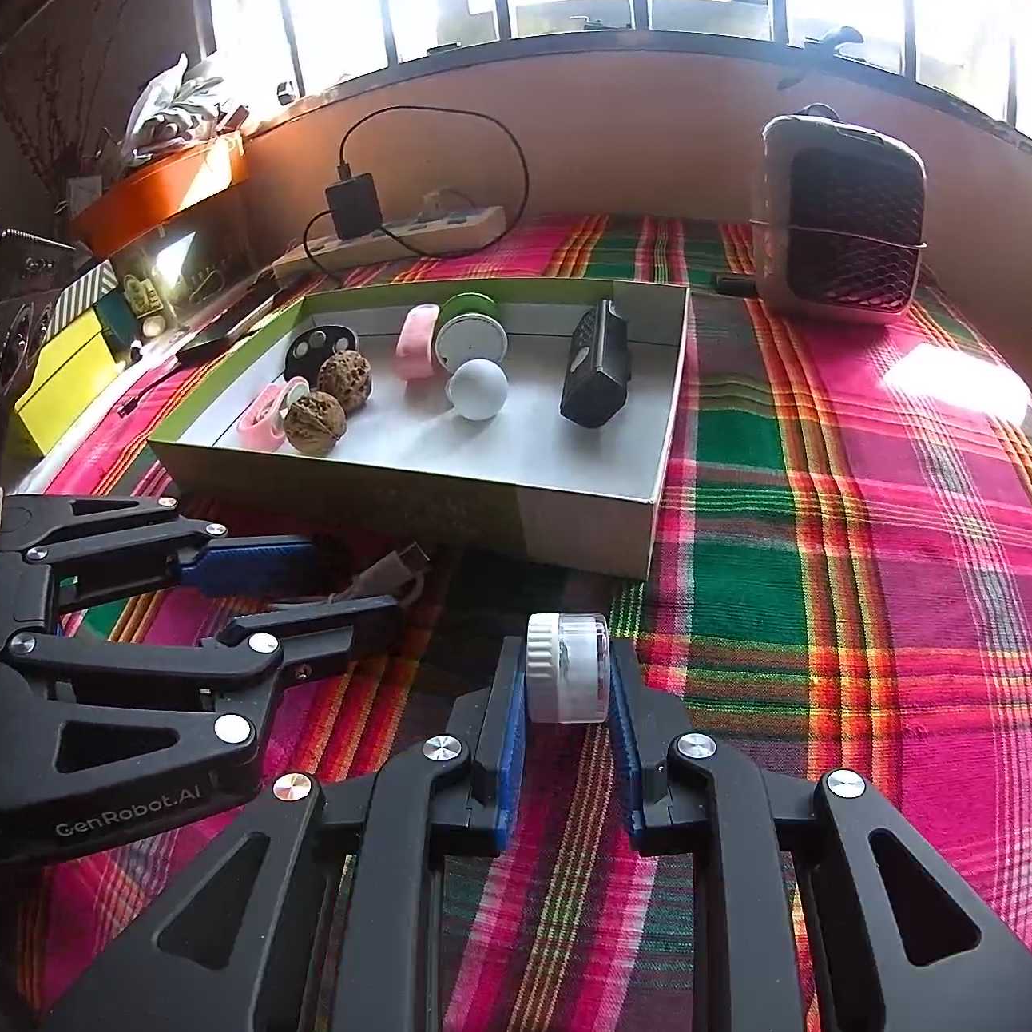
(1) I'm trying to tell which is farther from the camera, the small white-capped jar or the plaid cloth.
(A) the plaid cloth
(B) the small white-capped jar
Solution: (A)
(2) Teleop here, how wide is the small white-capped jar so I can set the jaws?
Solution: 1.8 cm
